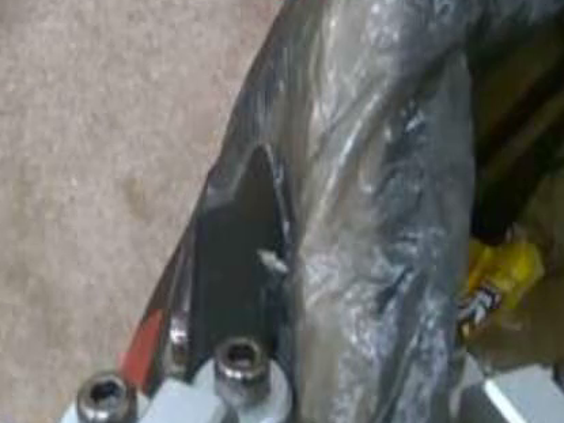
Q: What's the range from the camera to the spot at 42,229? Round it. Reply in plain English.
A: The range from the camera to the spot at 42,229 is 55 cm.
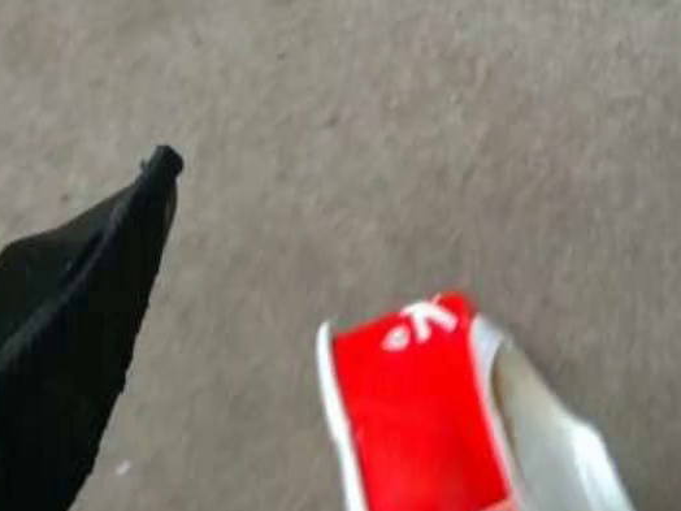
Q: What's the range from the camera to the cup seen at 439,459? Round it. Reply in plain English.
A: The range from the camera to the cup seen at 439,459 is 21 cm.
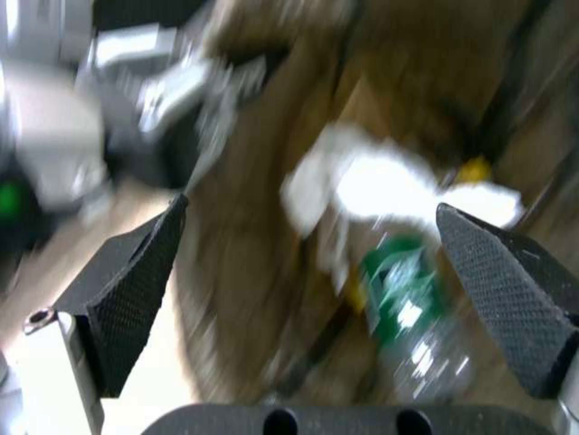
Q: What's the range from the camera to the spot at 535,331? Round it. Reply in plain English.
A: The range from the camera to the spot at 535,331 is 7 cm.
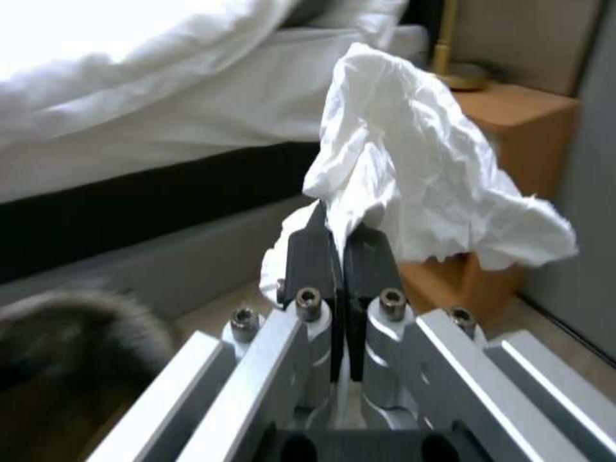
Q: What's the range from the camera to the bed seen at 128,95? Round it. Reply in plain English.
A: The range from the camera to the bed seen at 128,95 is 57 cm.
